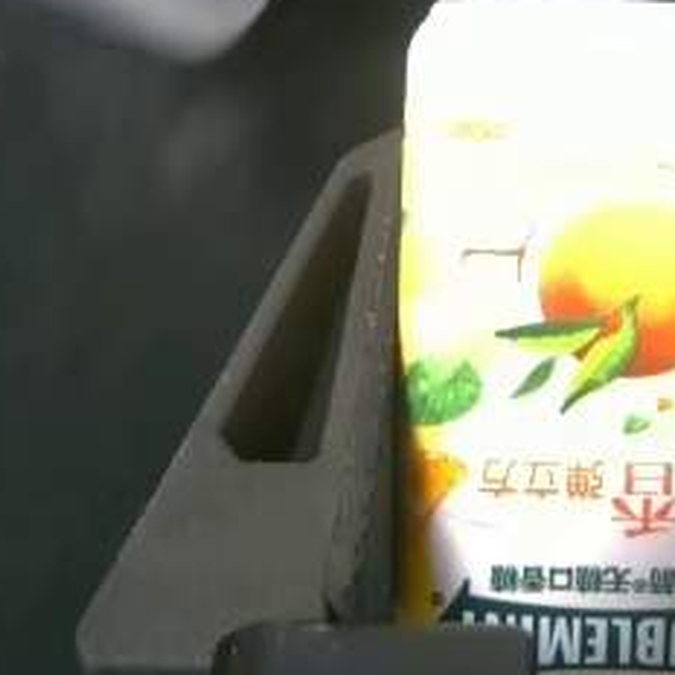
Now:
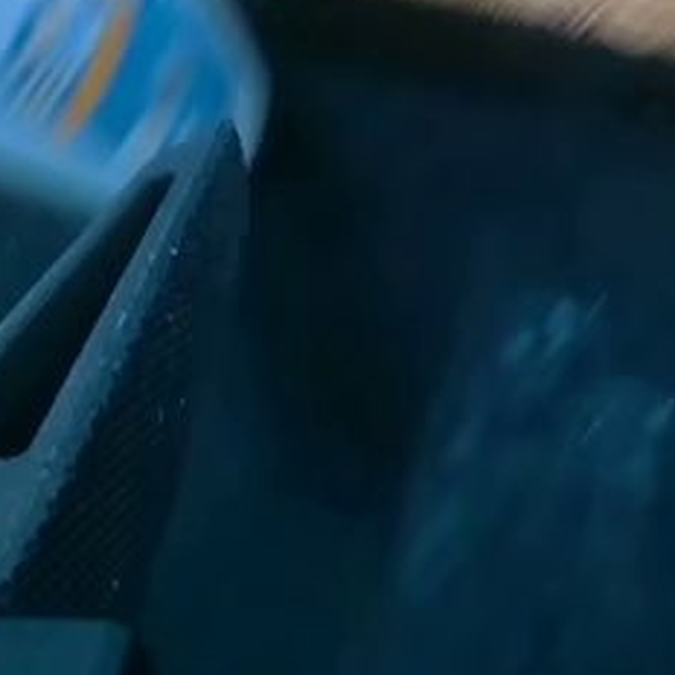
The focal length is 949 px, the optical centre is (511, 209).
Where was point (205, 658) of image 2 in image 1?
hidden
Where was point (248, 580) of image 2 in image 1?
hidden
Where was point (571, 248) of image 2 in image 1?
out of view
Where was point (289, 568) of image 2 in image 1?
hidden
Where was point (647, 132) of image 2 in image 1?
out of view
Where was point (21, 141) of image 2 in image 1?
out of view
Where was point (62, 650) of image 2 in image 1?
on the gripper
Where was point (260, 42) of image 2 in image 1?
out of view
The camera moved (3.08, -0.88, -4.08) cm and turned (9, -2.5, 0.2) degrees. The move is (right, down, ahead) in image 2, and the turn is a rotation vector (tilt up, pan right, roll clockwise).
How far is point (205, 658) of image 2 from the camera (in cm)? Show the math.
In image 1: hidden, so can't triangulate
Depth ~ 23.7 cm
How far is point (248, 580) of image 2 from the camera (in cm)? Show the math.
In image 1: hidden, so can't triangulate
Depth ~ 24.0 cm
